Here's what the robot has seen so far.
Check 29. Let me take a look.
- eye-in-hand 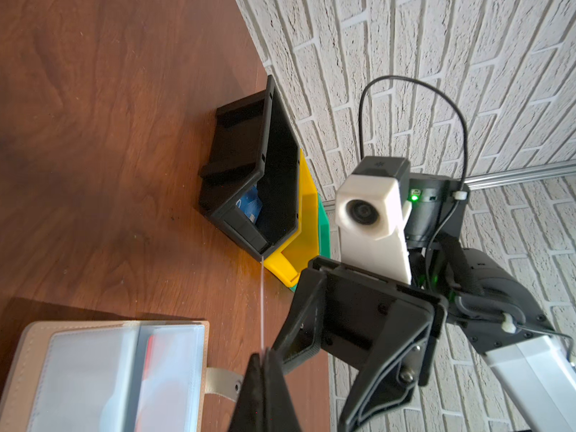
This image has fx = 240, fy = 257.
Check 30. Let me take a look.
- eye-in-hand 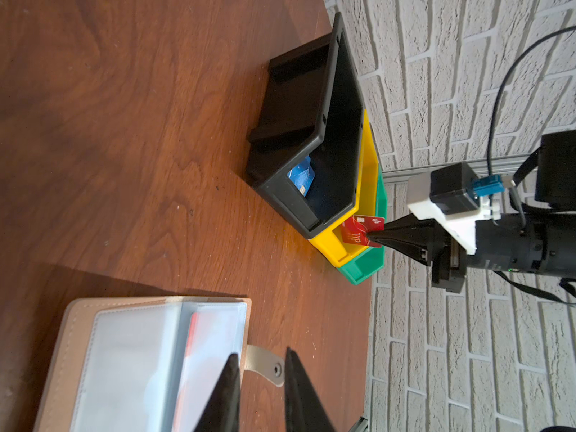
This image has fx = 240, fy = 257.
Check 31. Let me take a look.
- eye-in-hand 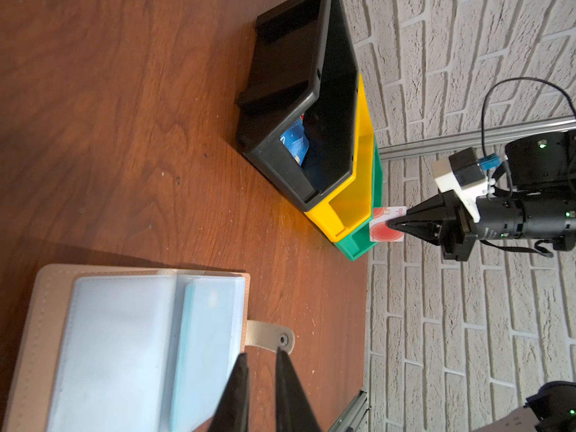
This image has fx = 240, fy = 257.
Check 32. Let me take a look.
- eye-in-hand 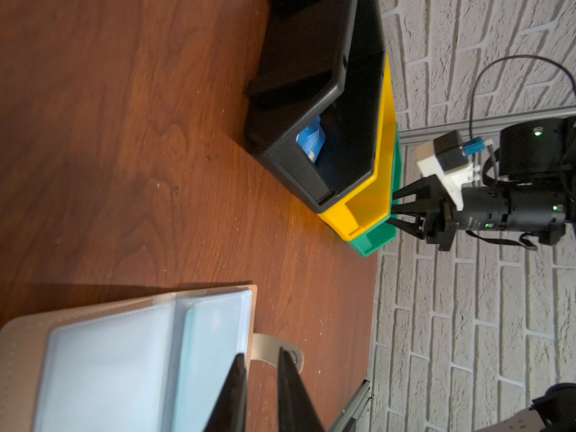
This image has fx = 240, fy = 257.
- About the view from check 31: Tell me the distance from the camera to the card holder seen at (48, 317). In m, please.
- ~0.097 metres
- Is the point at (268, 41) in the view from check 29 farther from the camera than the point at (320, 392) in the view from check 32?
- yep
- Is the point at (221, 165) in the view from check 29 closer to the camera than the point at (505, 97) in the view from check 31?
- yep
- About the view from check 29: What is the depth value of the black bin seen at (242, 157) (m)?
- ~0.252 metres
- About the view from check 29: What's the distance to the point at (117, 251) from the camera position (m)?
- ~0.165 metres
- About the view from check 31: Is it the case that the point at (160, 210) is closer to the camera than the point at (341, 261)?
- yep
